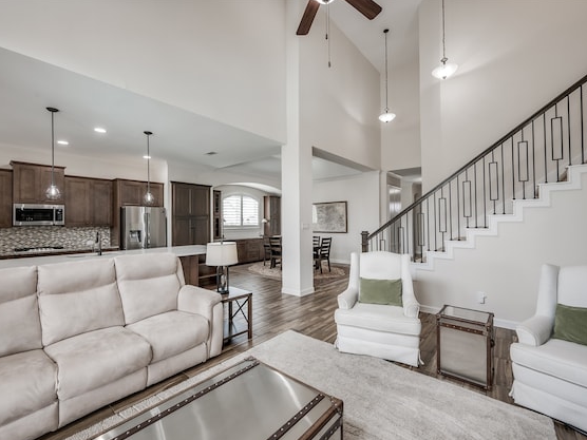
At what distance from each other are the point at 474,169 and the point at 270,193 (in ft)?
24.5

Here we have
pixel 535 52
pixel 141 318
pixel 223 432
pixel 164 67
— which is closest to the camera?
pixel 223 432

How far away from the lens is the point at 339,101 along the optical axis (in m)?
6.23

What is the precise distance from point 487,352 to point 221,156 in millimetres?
5584

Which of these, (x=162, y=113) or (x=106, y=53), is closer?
(x=106, y=53)

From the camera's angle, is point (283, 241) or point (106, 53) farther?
point (283, 241)

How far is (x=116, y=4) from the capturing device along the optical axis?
2.79 metres

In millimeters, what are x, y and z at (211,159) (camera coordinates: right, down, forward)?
(-2023, -1469, 6323)

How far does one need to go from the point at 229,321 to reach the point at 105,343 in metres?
1.47

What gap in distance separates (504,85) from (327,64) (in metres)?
3.22

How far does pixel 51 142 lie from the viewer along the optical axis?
4.74 m

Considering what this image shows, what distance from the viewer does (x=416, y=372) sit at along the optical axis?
8.07 feet

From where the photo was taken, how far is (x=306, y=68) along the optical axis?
5.23m

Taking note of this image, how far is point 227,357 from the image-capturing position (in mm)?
2667

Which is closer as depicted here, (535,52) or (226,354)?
(226,354)

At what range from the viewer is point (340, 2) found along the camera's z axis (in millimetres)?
5376

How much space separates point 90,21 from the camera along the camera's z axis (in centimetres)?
260

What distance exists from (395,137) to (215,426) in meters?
7.96

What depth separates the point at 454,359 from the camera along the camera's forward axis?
2.44m

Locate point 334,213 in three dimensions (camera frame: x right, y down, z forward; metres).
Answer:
(1.34, -0.21, 9.04)

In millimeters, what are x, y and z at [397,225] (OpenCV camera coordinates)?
(3132, 162, 8265)

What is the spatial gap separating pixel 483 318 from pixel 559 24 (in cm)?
478

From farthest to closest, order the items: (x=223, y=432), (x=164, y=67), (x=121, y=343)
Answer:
1. (x=164, y=67)
2. (x=121, y=343)
3. (x=223, y=432)
